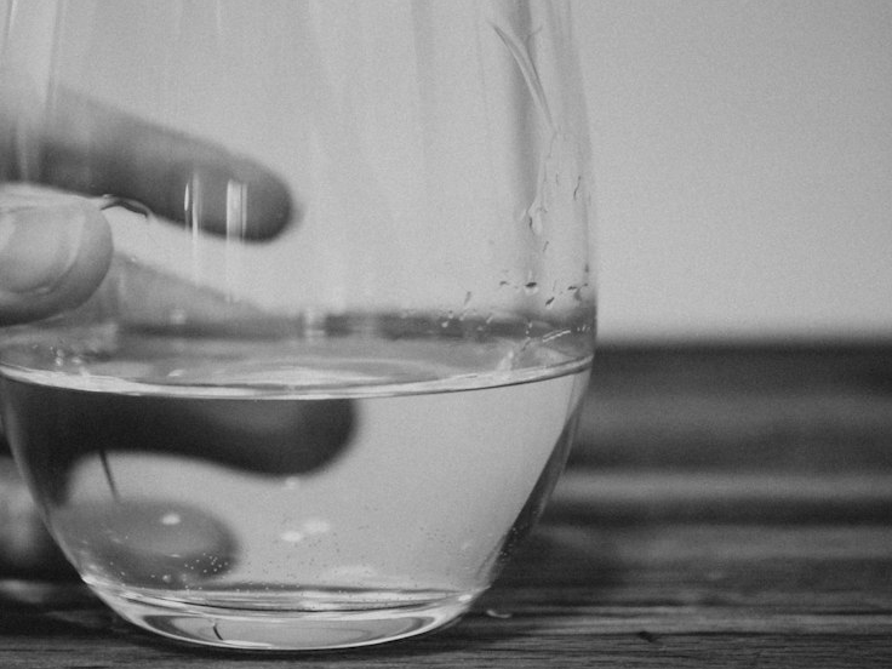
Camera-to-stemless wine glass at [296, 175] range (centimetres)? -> 31.4 cm.
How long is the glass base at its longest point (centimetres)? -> 4.6 cm.
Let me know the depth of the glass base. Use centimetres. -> 31.8 cm.
